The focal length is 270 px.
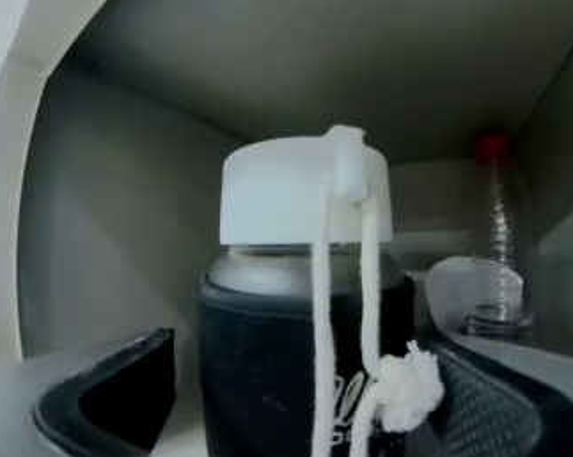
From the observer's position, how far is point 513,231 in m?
0.21

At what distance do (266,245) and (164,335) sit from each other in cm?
4.9

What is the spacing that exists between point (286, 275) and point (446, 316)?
0.23 m

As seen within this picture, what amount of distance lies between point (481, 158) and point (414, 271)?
14.5 cm

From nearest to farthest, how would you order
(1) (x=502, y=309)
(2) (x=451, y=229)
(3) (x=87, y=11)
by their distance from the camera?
(3) (x=87, y=11), (1) (x=502, y=309), (2) (x=451, y=229)

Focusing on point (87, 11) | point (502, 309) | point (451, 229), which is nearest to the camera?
point (87, 11)

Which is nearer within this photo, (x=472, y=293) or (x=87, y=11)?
(x=87, y=11)

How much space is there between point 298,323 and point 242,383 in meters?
0.03

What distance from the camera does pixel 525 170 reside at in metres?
0.20

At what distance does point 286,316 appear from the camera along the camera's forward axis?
0.08 meters

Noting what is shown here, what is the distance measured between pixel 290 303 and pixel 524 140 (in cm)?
27.4

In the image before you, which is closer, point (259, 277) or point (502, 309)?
point (259, 277)

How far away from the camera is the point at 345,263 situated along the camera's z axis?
7.7 centimetres

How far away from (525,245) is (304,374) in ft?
0.81

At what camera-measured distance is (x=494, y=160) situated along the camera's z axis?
22.2cm

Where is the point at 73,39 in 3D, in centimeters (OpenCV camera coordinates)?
(-8.4, -7.1, 7.3)

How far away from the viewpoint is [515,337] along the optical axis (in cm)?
19.5

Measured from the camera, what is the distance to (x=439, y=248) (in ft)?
0.90

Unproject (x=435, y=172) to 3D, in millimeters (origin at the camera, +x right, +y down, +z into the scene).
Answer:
(174, -63, 281)

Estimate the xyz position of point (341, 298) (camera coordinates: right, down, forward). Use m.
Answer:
(0.015, 0.020, 0.073)

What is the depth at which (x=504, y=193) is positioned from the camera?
0.22 m

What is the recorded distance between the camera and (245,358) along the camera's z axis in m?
0.08

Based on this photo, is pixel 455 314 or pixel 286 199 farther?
pixel 455 314
